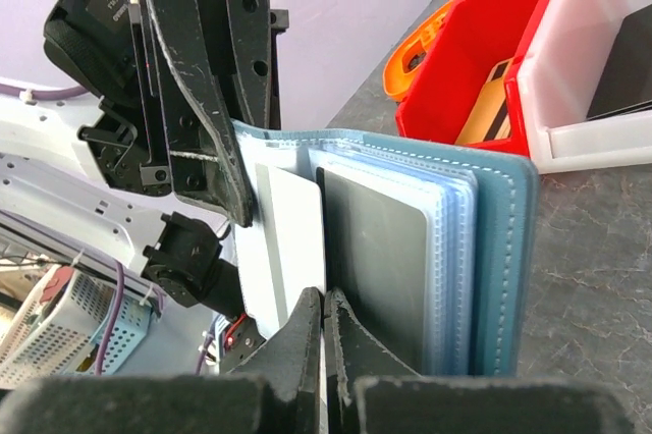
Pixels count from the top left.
> If someone said the grey card at [373, 264] is farther from the camera than the tan card at [487, 101], would they be wrong or right?
Wrong
> Suppose the tan card at [487, 101] is centered in the frame; which way should the camera turn to center the pale card at [294, 229] instead, left or right?
Left
> If the camera pans steadily, which direction, left or right, keeps the tan card at [487, 101] in view the longest?
Right
> If the photo were mistakenly rotated 180 degrees and then flipped left-to-right, which side of centre would the card holder at [508, 245] be on, left or right?
Right
